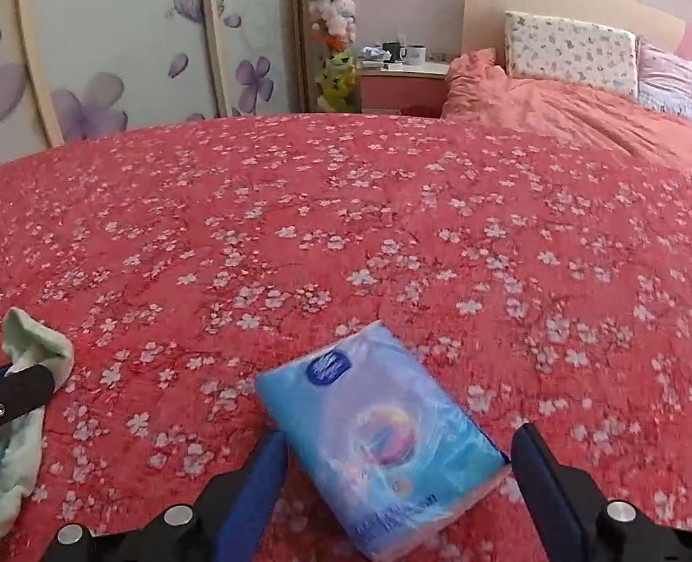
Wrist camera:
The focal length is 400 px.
### How much further from the camera does the surface at (638, 168) appear to be than the pack located at (383, 435)? No need to be exact. Write numbers in words.
Nineteen centimetres.

### Which lies at a shorter distance from the camera: the surface at (291, 472) or the surface at (272, 364)?
The surface at (291, 472).

### Please determine how far apart the surface at (291, 472) and the pack located at (383, 435) are. No need to be exact. Write numbers in words.
Four centimetres.

